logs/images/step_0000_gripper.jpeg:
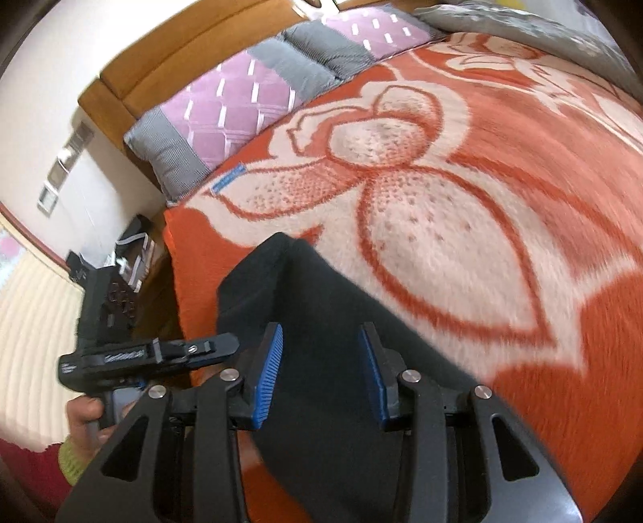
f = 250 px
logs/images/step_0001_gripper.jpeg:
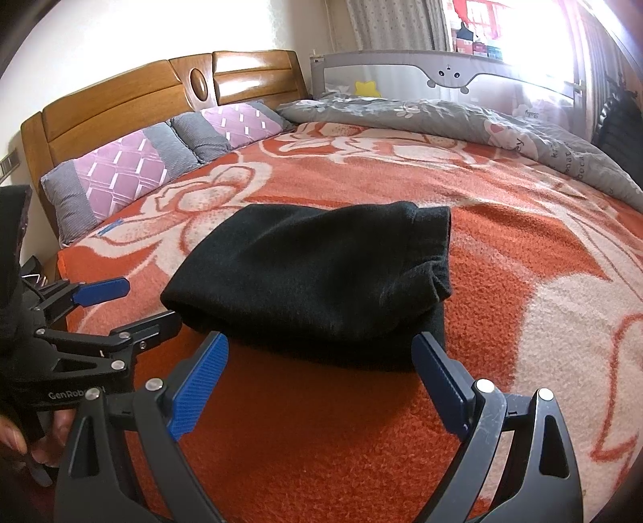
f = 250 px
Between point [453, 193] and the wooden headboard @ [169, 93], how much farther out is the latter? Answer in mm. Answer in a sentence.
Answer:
It's 385mm deeper.
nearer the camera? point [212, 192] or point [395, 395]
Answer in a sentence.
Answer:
Point [395, 395] is in front.
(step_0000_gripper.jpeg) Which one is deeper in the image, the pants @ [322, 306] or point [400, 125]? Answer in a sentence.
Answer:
Point [400, 125] is deeper.
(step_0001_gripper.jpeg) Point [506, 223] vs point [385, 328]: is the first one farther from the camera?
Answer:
Yes
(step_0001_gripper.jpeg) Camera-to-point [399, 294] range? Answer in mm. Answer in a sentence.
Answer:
It's roughly 139mm from the lens.
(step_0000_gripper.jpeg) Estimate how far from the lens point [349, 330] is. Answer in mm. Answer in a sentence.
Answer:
Point [349, 330] sits about 170mm away.
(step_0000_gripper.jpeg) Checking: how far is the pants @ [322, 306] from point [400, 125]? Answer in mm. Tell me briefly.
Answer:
323mm or so.
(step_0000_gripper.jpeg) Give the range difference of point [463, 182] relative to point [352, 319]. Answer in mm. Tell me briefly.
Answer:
Something like 55mm.
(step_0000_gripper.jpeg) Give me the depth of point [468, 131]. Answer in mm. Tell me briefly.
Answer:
Approximately 260mm.
